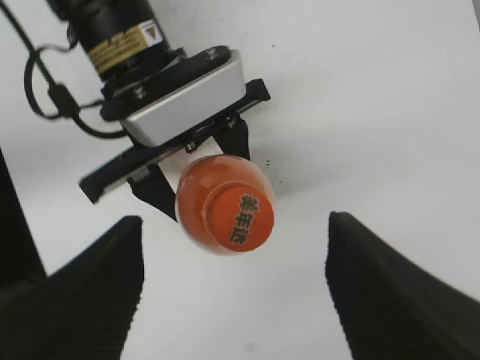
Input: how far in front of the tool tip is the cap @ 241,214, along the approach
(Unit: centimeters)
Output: 3.9 centimetres
